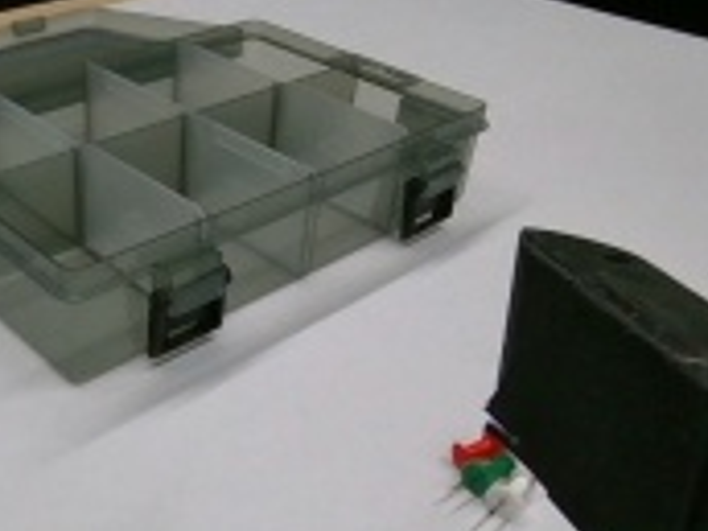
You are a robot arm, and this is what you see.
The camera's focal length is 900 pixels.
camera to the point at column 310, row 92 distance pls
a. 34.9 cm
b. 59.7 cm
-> a.
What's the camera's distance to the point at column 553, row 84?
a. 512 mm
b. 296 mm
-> a.
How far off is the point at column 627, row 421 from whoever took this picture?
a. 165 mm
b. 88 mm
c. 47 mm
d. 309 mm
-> b.
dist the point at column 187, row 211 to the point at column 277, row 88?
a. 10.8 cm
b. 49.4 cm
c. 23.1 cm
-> a.
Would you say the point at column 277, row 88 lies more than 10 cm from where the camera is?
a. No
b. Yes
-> b.
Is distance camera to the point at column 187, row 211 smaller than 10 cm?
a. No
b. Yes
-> a.
